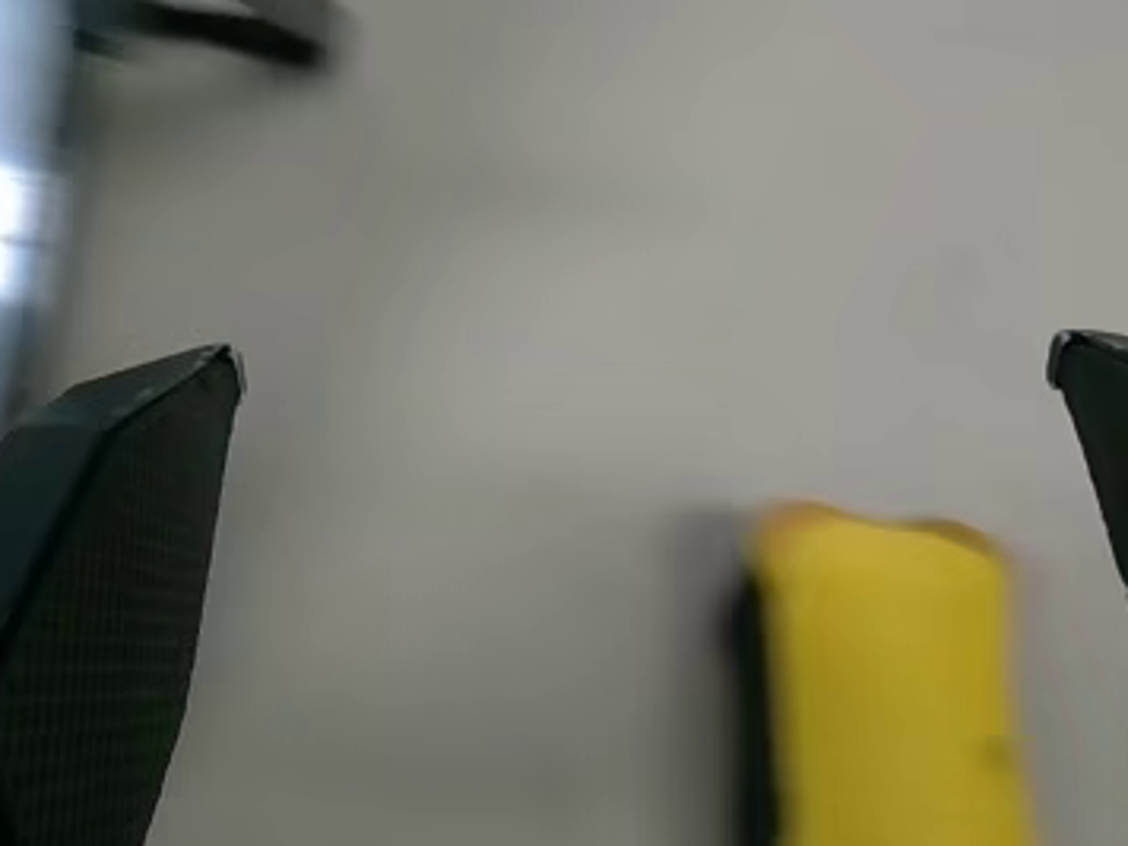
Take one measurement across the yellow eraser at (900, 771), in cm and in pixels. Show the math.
Real span: about 4.2 cm
Endpoints: (733, 771), (1025, 771)
Span in pixels = 1025 - 733 = 292 px
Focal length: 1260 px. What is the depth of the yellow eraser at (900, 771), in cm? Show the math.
Depth = focal length * real span / span in pixels = 1260 * 4.2 / 292 = 18.1 cm
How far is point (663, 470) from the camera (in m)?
0.226
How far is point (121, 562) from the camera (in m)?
0.076
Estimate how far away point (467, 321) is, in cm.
24.2
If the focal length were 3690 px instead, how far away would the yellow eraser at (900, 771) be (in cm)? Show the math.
Depth = focal length * real span / span in pixels = 3690 * 4.2 / 292 = 53.1 cm
